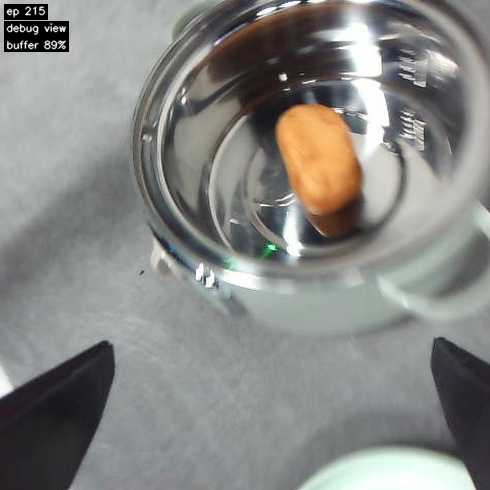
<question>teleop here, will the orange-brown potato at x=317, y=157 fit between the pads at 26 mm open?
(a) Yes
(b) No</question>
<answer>(b)</answer>
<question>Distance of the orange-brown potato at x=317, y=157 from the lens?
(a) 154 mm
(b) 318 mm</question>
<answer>(b)</answer>
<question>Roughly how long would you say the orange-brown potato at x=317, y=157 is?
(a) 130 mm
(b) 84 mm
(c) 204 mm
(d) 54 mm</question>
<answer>(b)</answer>
